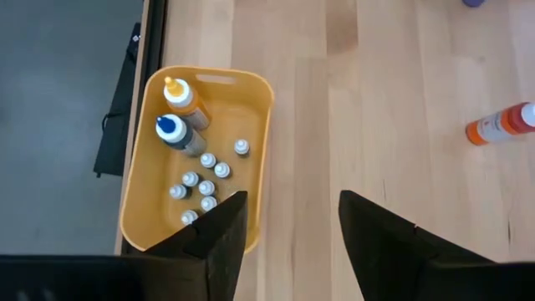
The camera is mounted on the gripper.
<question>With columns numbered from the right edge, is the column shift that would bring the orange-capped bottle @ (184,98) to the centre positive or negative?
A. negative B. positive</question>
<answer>A.</answer>
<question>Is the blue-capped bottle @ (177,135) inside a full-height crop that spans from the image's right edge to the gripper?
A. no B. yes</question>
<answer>A.</answer>
